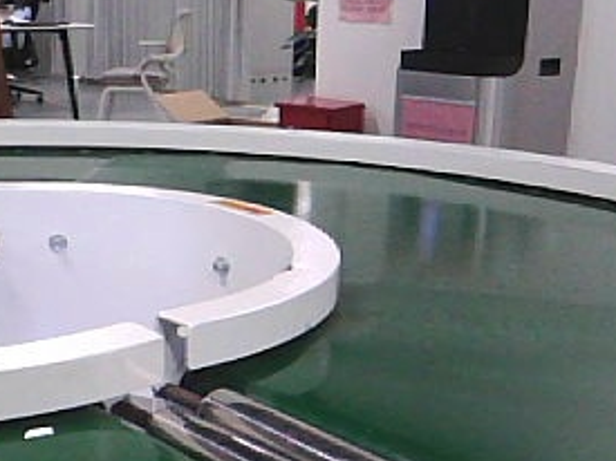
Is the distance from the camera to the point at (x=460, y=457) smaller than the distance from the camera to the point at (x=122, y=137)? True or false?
True
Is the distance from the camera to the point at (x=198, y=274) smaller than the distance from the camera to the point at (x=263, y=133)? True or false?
True
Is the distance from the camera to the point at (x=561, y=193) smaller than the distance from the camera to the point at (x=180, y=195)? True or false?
False
